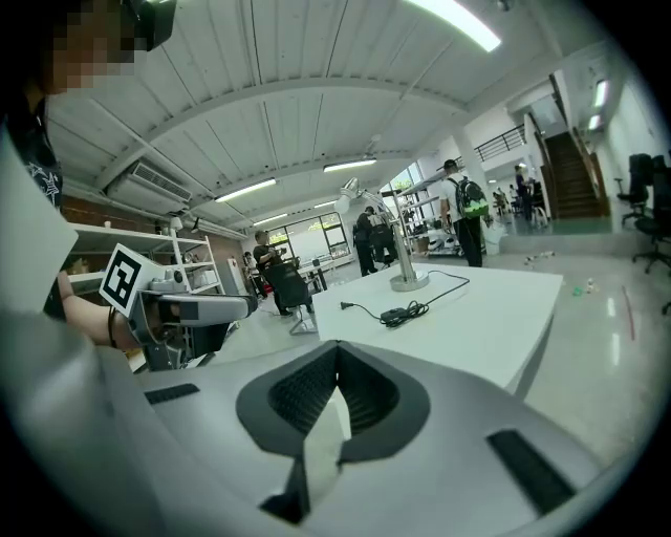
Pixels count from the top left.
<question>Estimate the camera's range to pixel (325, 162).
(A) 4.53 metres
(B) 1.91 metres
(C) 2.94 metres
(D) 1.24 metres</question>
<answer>C</answer>
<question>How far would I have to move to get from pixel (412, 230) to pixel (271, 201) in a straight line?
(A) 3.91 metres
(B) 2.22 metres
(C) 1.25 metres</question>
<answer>A</answer>
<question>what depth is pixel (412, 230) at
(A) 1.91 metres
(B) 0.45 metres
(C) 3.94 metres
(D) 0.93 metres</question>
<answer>C</answer>
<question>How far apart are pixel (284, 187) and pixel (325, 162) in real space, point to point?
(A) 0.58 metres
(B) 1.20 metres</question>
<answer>B</answer>
